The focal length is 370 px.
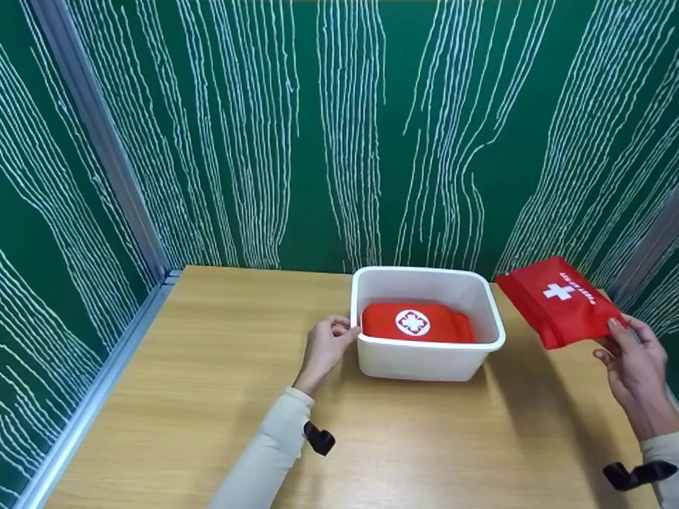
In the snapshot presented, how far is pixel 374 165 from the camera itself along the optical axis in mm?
780

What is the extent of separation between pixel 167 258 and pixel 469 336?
30.80 inches

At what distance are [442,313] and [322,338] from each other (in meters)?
0.303

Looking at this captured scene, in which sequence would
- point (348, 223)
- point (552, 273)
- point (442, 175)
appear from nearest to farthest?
point (552, 273) → point (442, 175) → point (348, 223)

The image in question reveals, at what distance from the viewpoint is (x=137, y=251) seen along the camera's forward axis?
3.084ft

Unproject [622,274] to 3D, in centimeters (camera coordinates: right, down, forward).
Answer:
(70.7, 5.1, 90.6)

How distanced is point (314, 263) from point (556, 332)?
58.7 cm

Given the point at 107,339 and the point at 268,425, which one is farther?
the point at 107,339

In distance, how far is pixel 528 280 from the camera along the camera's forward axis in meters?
0.670

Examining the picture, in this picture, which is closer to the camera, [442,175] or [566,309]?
[566,309]

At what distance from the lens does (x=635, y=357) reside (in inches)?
19.75

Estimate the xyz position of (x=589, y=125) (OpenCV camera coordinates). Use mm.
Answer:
(472, -243, 688)

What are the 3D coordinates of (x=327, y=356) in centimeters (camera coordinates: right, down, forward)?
(-1.9, 15.9, 57.9)

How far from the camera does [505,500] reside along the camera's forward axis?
586 millimetres

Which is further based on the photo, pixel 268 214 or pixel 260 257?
pixel 260 257

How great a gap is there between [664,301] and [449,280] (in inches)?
19.54

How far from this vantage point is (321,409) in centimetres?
69.8

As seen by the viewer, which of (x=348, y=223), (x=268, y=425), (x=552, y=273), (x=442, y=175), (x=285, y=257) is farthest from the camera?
(x=285, y=257)

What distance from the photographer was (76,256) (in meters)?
0.748

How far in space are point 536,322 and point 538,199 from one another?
0.339m

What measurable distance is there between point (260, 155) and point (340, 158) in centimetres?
16.9

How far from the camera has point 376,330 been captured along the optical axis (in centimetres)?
72.1

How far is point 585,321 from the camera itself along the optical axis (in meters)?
0.563
